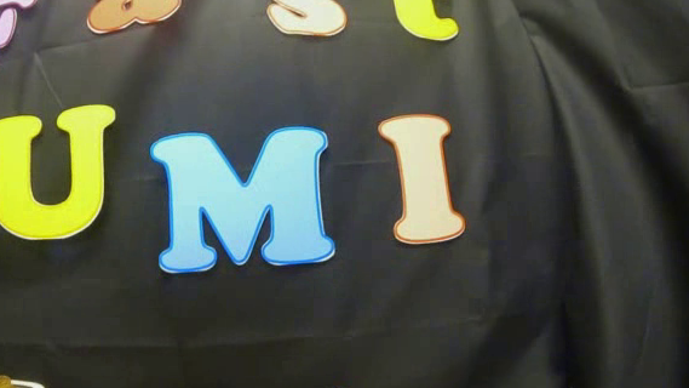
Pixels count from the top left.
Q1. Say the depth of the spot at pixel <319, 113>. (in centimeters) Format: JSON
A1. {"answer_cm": 80.6}

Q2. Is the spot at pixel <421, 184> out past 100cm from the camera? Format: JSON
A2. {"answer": false}

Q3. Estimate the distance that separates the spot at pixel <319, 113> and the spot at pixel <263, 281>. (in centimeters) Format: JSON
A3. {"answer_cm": 40.5}

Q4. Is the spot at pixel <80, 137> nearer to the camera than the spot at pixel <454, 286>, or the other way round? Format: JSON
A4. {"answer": "spot at pixel <80, 137>"}

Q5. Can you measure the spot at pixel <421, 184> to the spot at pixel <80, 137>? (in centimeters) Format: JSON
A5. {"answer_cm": 72.6}

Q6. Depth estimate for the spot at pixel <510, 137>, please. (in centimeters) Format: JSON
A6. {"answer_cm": 88.7}

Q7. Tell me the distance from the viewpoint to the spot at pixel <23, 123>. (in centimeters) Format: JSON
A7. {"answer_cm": 62.5}

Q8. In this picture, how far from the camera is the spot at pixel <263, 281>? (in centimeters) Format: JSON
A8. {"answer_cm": 73.1}

